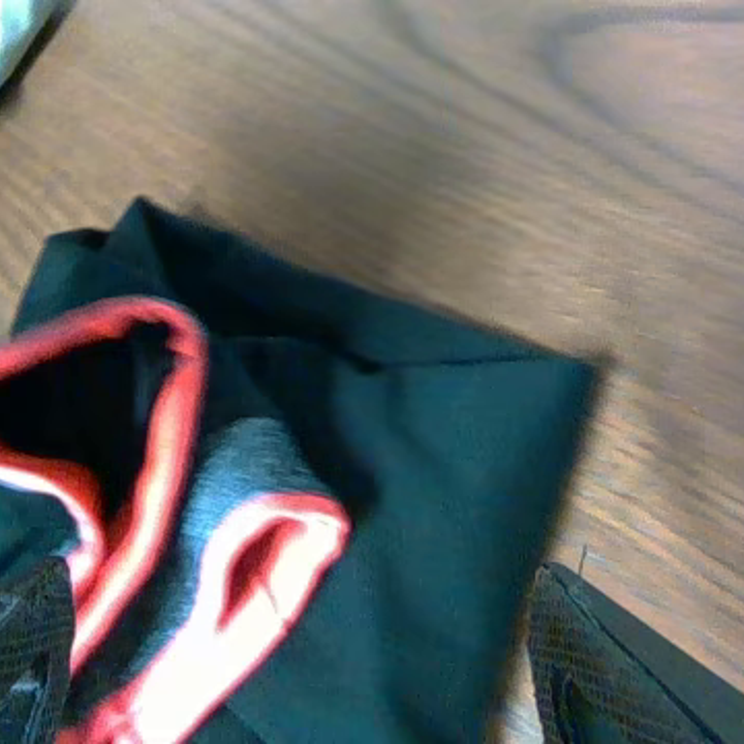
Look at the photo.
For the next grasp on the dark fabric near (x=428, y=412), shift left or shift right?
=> Right
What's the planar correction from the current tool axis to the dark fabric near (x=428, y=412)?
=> Right 44 millimetres / down 42 millimetres
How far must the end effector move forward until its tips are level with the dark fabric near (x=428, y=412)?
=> Around 138 millimetres
